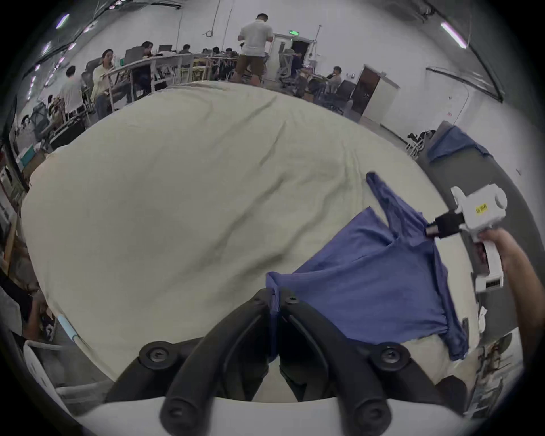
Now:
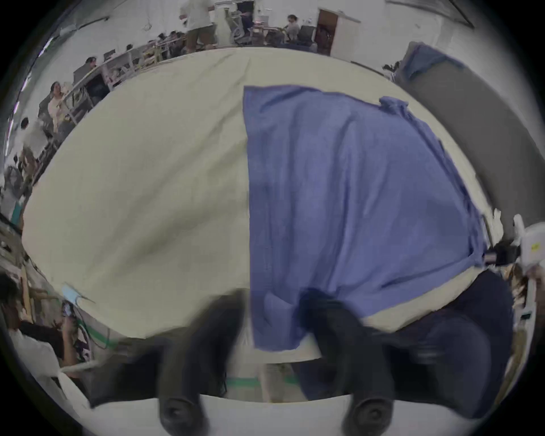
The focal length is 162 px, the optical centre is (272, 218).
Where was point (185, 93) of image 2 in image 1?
[206, 157]
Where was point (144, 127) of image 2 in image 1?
[156, 191]
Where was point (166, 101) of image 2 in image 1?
[185, 159]
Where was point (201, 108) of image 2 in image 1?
[215, 193]
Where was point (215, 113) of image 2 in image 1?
[227, 209]
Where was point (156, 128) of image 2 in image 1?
[167, 201]
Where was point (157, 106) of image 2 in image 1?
[175, 161]
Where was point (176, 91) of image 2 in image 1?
[200, 147]
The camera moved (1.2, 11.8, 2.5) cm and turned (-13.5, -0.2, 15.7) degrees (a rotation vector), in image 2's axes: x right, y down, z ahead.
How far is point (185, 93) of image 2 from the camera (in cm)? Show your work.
Same point in image 1: (206, 157)
Lens distortion: too large to triangulate
Depth ≈ 25.1 cm
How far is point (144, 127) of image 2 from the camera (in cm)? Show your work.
Same point in image 1: (156, 191)
Lens distortion: too large to triangulate
Depth ≈ 19.9 cm
